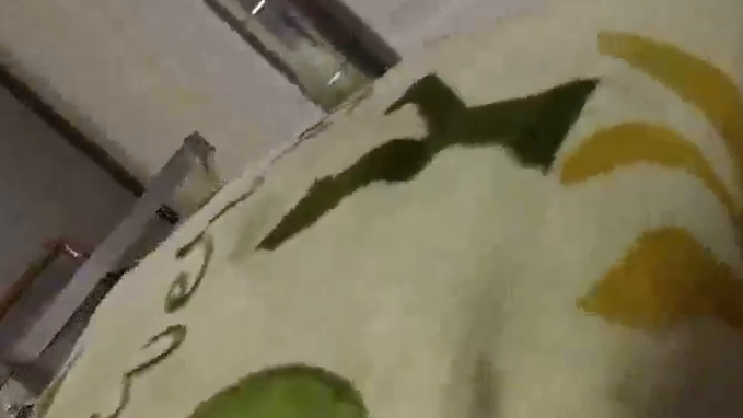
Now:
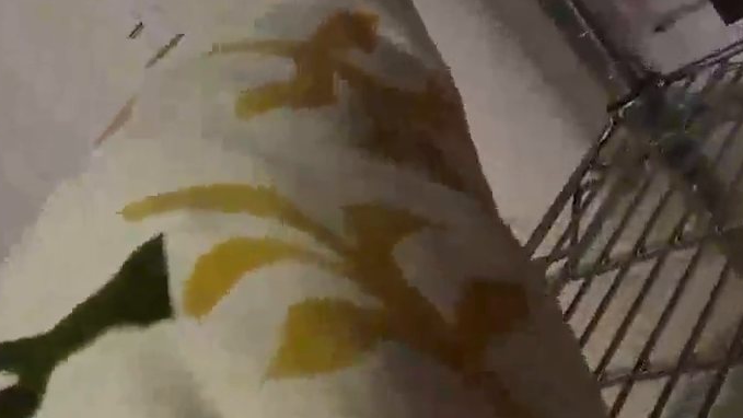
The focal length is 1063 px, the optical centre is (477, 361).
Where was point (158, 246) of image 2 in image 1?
moved
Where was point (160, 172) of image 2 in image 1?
moved
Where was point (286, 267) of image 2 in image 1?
moved
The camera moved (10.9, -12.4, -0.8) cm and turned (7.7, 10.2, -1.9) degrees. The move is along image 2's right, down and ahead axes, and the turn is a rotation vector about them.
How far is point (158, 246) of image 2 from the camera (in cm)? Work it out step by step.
Same point in image 1: it moved, so can't triangulate
Depth: about 13.1 cm
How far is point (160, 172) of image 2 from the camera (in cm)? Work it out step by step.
Same point in image 1: it moved, so can't triangulate
Depth: about 14.0 cm
